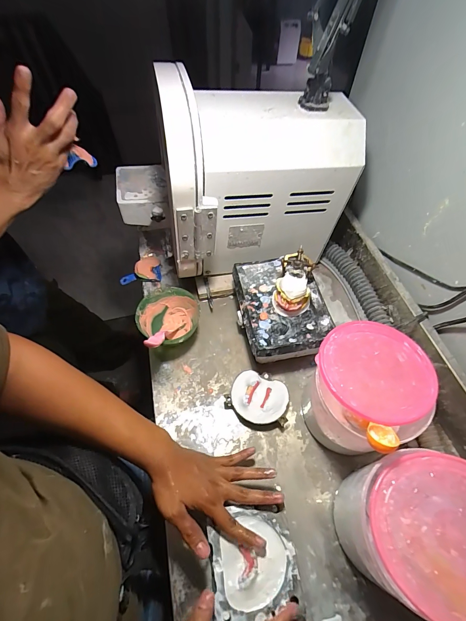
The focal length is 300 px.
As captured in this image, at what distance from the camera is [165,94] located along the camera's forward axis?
21.28 inches

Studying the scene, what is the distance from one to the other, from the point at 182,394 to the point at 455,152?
628 millimetres

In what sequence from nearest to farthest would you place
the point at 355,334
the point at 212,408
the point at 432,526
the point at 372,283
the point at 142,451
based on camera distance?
the point at 432,526, the point at 142,451, the point at 355,334, the point at 212,408, the point at 372,283

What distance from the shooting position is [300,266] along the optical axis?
55.7 centimetres

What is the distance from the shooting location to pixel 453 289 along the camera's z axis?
483 millimetres

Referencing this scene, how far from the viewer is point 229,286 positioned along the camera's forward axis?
0.67 metres

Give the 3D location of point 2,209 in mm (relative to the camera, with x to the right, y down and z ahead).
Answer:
(-339, -149, 436)

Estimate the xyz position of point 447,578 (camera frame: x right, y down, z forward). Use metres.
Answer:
(0.211, 0.264, 0.291)

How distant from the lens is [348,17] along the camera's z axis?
38.6 cm

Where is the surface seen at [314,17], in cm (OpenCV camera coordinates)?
(10.9, -39.0, 39.3)

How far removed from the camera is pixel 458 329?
490 millimetres

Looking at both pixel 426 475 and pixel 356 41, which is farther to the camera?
pixel 356 41

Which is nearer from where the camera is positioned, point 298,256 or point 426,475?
point 426,475

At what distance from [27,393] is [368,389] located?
43.2 centimetres

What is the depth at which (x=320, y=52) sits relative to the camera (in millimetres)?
420

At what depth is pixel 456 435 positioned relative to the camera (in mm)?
496

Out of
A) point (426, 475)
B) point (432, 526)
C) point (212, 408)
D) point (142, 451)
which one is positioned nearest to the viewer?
point (432, 526)

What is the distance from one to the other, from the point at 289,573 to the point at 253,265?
49.9 cm

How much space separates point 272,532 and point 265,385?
0.716 ft

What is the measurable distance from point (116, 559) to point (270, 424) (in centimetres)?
28.0

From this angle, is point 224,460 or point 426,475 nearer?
point 426,475

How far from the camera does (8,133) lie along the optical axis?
16.14 inches

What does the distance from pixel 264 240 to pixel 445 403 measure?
43.8 centimetres
